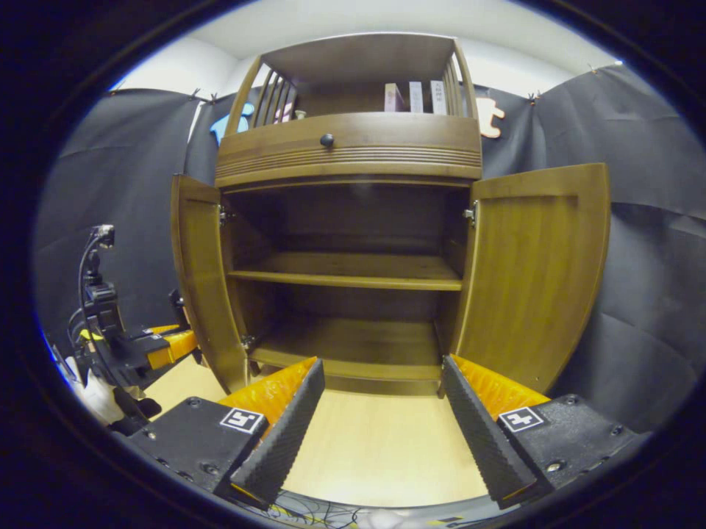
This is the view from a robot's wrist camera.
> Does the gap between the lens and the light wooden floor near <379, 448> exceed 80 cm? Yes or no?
No
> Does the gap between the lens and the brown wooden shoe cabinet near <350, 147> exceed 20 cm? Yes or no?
Yes
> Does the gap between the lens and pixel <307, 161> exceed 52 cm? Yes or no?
No
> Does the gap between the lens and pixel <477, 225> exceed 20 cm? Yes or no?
Yes
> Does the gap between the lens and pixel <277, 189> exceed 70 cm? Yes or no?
No
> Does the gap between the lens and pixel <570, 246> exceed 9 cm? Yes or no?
Yes
